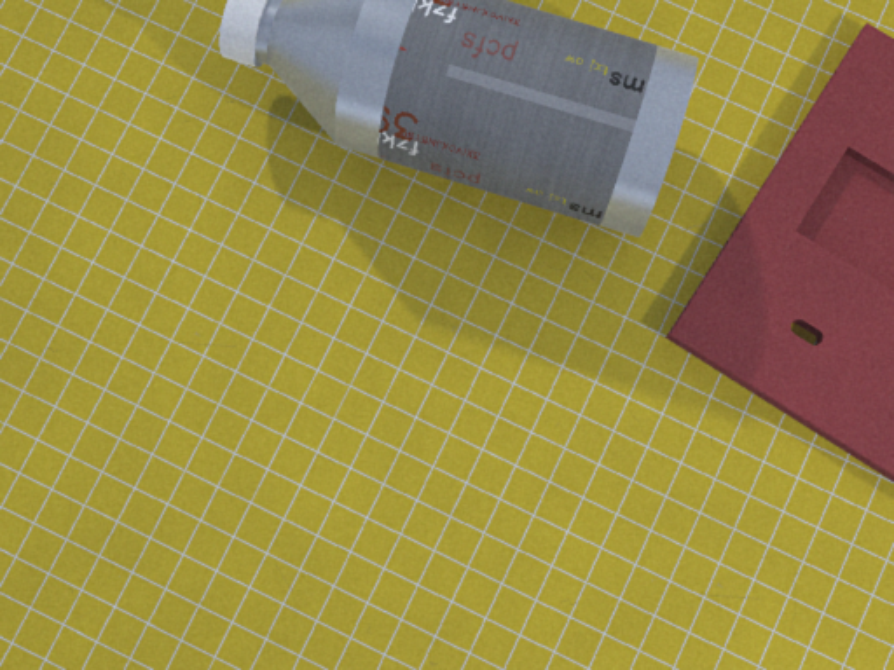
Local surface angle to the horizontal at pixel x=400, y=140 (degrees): 66 degrees
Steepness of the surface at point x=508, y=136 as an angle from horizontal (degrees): 41 degrees
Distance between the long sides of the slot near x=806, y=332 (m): 0.006 m
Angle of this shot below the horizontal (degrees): 80 degrees
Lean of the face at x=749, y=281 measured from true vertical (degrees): 90 degrees
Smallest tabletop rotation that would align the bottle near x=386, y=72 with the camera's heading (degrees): 72 degrees
